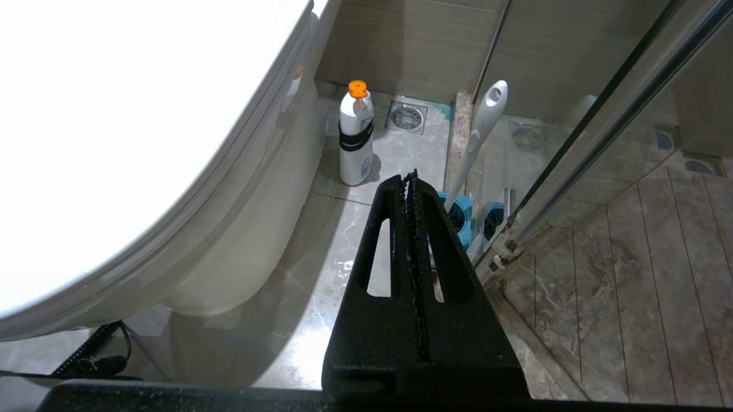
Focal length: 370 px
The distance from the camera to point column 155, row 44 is 15.9 inches.
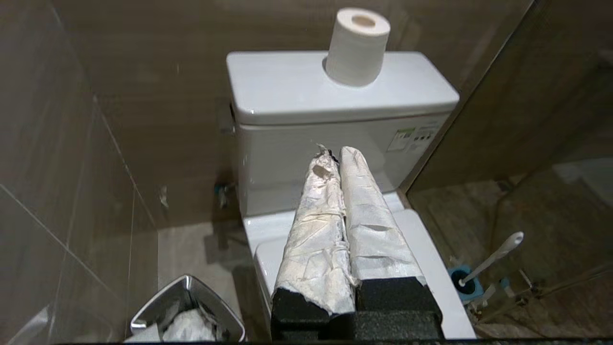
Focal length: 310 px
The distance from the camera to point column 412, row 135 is 24.5 inches.
